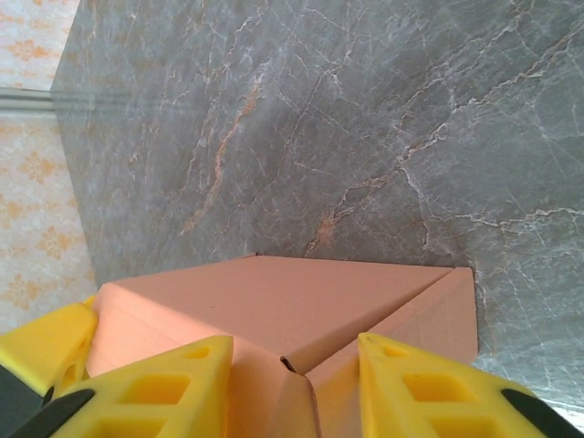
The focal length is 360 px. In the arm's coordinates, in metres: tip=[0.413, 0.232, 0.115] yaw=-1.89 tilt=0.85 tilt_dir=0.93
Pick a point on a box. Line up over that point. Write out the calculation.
Box: at (274, 306)
Going straight down, the gripper lands at: (297, 350)
Offset right in the image ≈ -0.026 m
Offset up in the image ≈ -0.002 m
Image right, in the arm's axes = (cos(yaw), sin(yaw)) = (cos(-1.89), sin(-1.89)) = (-0.314, -0.949)
Image up, in the arm's axes = (-sin(yaw), cos(yaw)) = (0.949, -0.314)
Move = offset right × image right + offset up × image up = -0.026 × (-0.314, -0.949) + (-0.002) × (0.949, -0.314) = (0.006, 0.025) m
New position = tip + move = (0.413, 0.232) + (0.006, 0.025) = (0.419, 0.257) m
Length of the move = √(0.006² + 0.025²) = 0.026 m
Lined up to begin with (within 0.02 m)? 0.026 ≥ 0.02, so no
